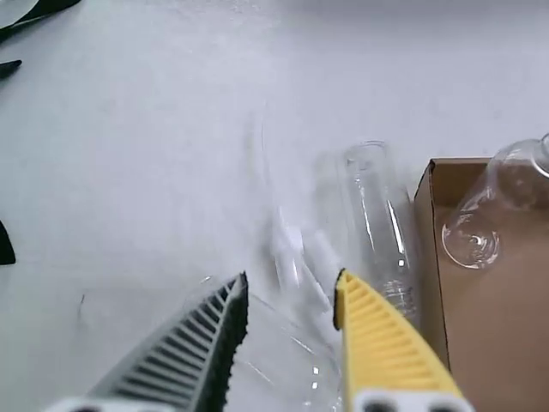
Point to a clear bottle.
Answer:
(283, 365)

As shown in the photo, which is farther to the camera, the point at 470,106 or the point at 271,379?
the point at 470,106

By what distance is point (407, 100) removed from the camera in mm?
306

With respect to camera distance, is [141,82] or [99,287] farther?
[141,82]

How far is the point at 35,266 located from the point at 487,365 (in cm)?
29.5

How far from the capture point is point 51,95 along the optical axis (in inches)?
13.63

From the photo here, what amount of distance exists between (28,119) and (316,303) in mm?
290

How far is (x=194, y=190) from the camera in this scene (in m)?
0.287

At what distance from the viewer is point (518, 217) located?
251 millimetres

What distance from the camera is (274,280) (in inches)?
9.85

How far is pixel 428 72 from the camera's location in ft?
1.041

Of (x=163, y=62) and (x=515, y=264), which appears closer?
(x=515, y=264)

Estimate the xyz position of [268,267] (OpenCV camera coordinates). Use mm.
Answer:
(-5, 40, 254)

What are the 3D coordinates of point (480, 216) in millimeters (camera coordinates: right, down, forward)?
(135, 7, 255)

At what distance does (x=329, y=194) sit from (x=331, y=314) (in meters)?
0.084

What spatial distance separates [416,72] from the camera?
0.319 m

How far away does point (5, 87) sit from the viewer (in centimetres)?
35.6

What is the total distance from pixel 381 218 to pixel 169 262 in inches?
5.80
